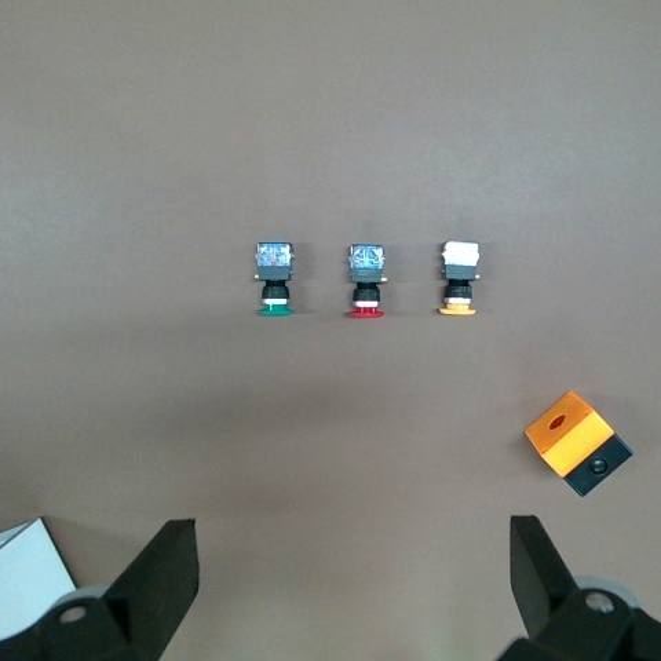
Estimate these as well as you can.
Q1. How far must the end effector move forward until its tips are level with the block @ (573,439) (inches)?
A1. approx. 14.5 in

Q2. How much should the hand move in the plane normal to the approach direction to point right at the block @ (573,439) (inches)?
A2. right: 8.0 in, then down: 3.7 in

